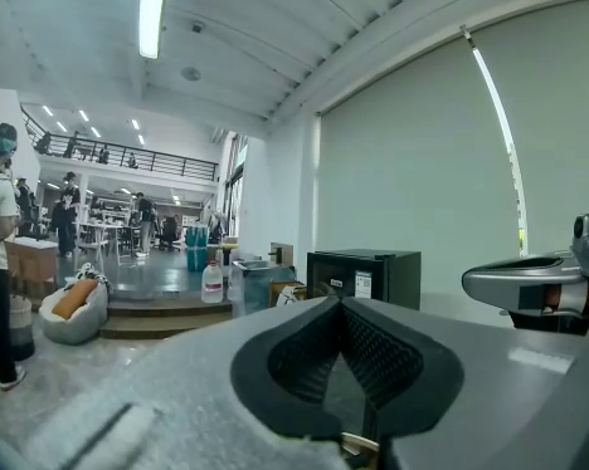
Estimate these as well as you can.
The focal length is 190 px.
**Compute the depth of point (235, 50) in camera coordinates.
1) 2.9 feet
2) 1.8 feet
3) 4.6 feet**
3

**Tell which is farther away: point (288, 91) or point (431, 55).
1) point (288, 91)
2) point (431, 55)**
1

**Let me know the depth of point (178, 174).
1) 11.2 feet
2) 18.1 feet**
2

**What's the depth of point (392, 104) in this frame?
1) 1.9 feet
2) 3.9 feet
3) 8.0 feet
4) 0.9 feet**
2

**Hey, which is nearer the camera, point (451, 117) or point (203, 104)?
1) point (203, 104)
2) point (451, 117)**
2

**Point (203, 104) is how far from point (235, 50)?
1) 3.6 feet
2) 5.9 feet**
1

